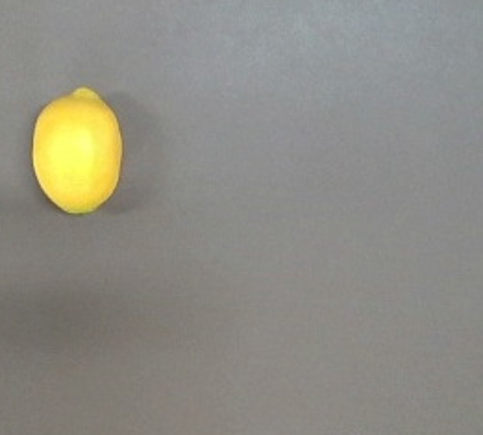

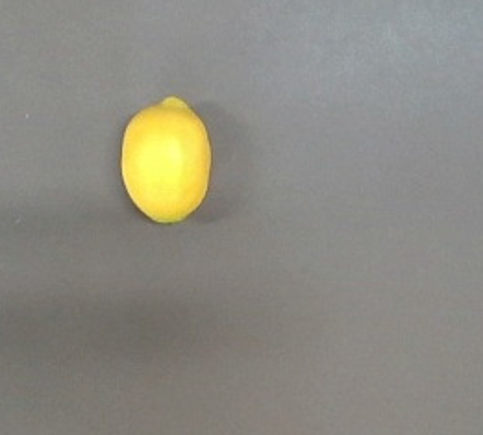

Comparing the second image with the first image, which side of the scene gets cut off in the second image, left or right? right
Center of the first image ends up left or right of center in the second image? right
